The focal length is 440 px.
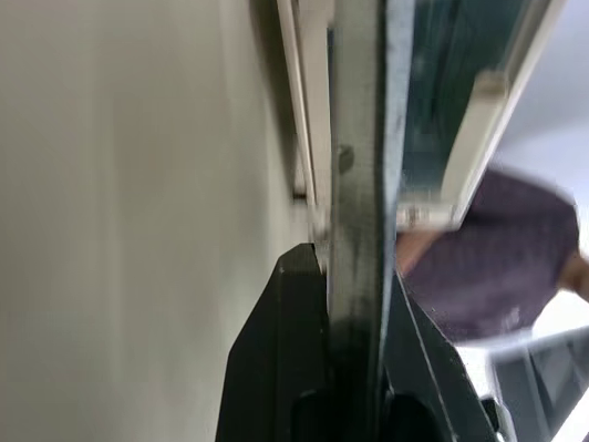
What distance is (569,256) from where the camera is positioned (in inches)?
38.27

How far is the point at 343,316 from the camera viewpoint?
5.9 cm

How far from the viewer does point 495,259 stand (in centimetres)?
93.6

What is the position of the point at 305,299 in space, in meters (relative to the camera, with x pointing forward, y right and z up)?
(0.072, 0.002, -0.013)

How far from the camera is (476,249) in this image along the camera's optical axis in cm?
93.7

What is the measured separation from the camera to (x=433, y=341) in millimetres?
68

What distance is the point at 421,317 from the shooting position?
7.1 centimetres

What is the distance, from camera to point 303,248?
0.276 ft

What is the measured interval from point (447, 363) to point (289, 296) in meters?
0.026

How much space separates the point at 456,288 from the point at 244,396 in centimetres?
96.1

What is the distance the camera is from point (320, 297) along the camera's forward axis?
0.072 meters

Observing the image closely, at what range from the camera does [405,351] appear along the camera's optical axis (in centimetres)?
6.5

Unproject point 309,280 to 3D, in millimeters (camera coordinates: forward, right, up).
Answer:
(75, 3, -10)

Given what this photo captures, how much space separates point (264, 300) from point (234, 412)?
1.9 cm

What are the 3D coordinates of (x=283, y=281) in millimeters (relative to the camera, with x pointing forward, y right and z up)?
(75, -2, -11)
